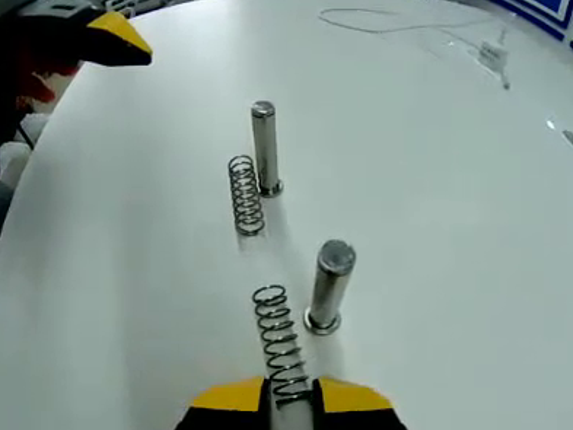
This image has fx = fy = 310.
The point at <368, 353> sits 0.124 metres from the camera.
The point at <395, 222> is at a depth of 0.169 metres.
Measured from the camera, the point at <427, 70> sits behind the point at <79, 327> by 0.175 metres.
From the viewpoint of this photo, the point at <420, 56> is 0.335 metres away.
